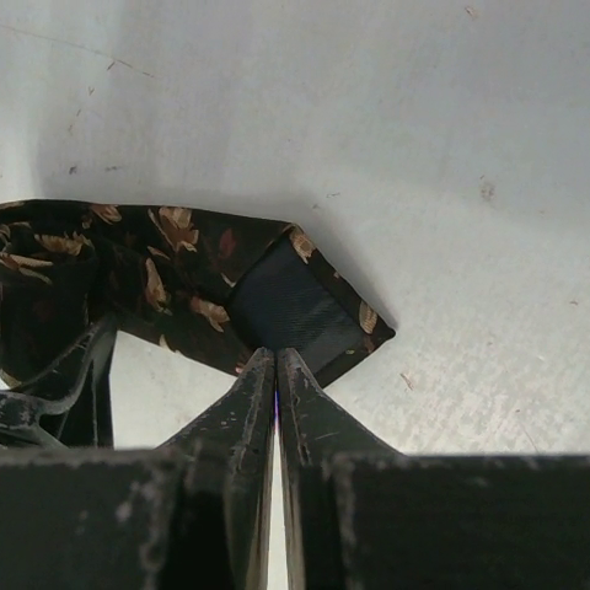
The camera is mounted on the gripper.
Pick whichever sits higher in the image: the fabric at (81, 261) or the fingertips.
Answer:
The fabric at (81, 261)
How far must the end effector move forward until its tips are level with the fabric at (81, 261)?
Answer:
4 inches
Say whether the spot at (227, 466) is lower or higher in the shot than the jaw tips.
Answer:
Lower
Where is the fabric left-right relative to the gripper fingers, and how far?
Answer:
Left 4 inches
